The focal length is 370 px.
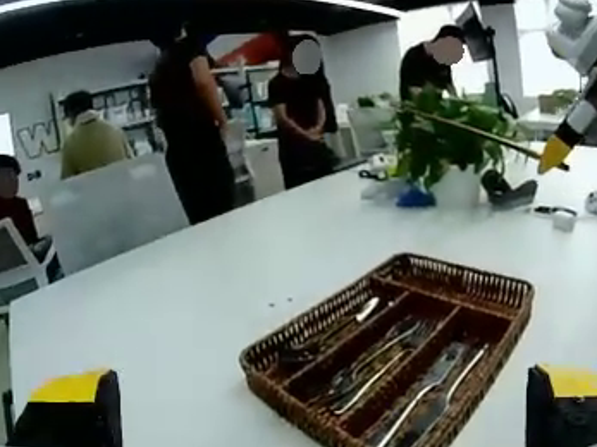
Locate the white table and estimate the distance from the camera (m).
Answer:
[172, 313], 0.640 m

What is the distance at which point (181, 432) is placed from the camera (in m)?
0.368

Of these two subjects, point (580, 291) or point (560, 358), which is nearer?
point (560, 358)

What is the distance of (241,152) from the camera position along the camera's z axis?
2.976m

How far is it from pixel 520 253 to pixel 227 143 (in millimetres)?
2563

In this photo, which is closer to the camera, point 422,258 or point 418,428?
point 418,428

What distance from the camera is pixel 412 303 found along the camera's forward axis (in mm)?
510

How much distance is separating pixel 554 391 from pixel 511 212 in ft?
2.959

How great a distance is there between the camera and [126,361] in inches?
20.02

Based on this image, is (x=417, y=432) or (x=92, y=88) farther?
(x=92, y=88)

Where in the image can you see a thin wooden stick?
[472, 129]

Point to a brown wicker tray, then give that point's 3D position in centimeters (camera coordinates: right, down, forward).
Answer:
(317, 425), at (1.7, 19.9, 32.0)

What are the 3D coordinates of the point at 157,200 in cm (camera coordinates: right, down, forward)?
(-45.8, -7.4, 111.8)

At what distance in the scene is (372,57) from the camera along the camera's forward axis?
5.629 metres

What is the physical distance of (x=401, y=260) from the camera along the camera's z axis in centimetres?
61.7

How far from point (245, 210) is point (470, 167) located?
28.64 inches

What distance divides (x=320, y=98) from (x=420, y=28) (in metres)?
3.887

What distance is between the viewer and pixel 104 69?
14.288 feet

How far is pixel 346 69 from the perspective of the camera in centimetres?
604.6

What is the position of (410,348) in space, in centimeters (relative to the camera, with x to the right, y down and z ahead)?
(14.8, 16.6, 44.9)
